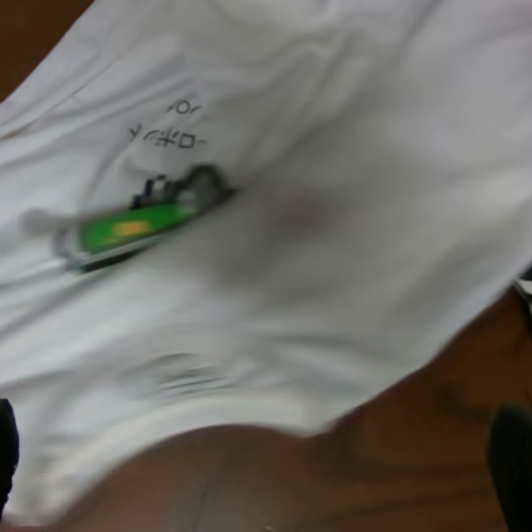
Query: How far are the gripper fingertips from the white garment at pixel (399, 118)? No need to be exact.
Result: 29 centimeters.
